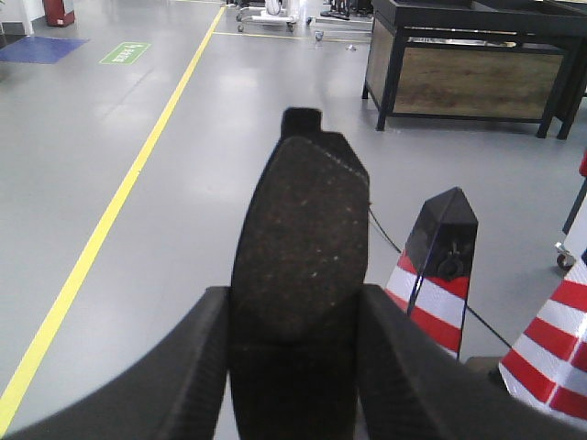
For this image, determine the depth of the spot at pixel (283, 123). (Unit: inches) 6.0
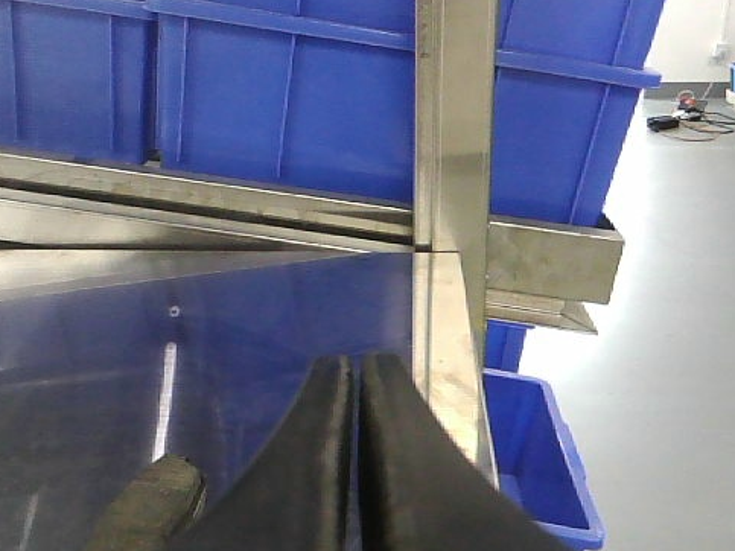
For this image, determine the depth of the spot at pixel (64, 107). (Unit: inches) 29.5
